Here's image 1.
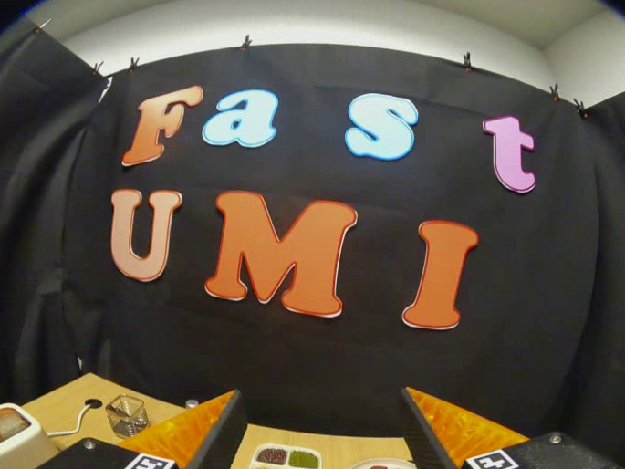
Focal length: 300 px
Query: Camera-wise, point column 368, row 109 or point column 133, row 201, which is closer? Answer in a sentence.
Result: Point column 368, row 109 is closer.
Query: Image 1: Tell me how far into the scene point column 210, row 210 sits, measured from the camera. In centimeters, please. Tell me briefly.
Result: Around 75.9 centimeters.
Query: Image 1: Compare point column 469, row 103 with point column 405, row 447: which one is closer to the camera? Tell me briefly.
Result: Point column 405, row 447, it seems.
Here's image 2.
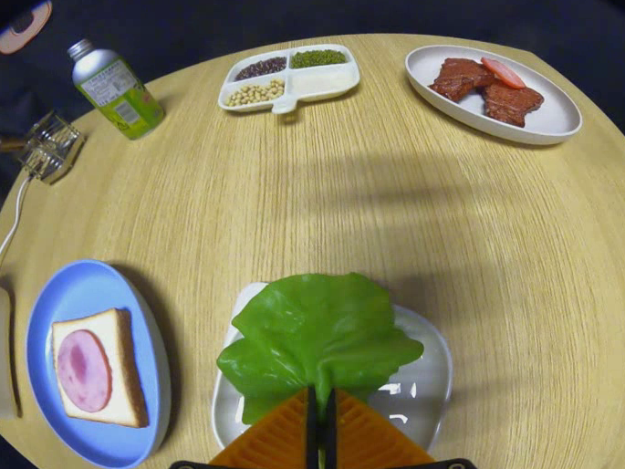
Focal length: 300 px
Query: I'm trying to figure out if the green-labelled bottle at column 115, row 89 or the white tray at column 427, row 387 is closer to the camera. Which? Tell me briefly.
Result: Going with the white tray.
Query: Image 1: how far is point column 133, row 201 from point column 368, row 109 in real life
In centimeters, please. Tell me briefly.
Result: Looks like 75.7 centimeters.
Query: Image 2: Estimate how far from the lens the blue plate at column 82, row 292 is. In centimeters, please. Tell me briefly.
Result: Somewhere near 21.4 centimeters.
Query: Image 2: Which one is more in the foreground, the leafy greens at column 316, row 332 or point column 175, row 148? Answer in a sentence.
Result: That's the leafy greens at column 316, row 332.
